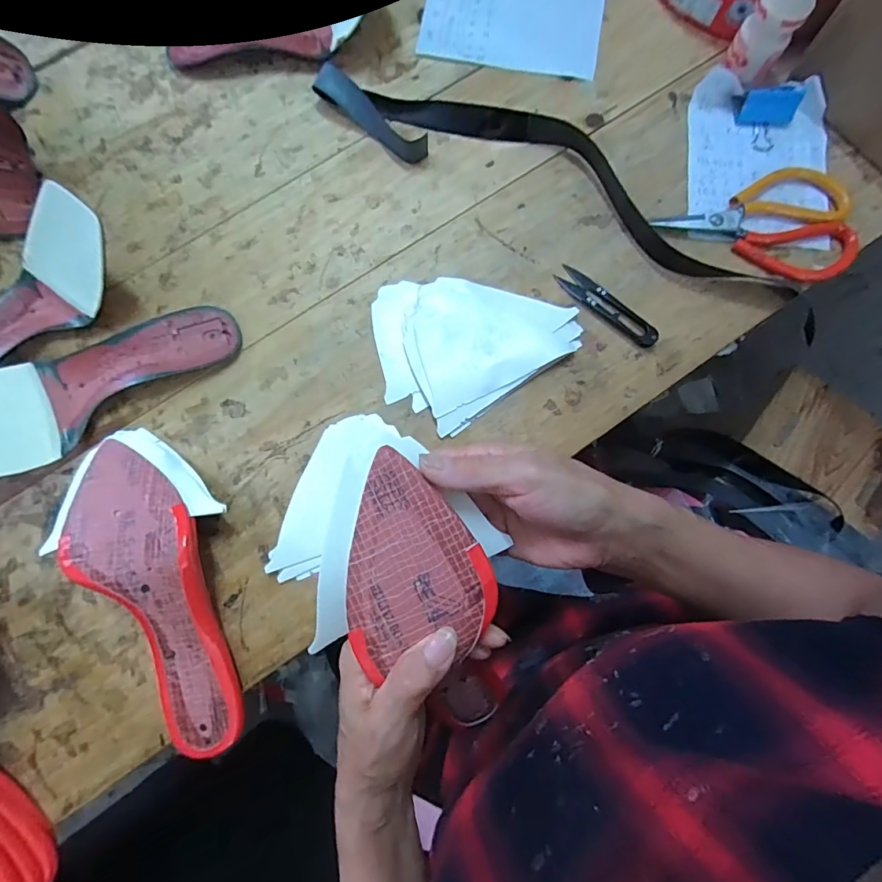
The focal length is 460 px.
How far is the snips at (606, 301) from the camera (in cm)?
41.2
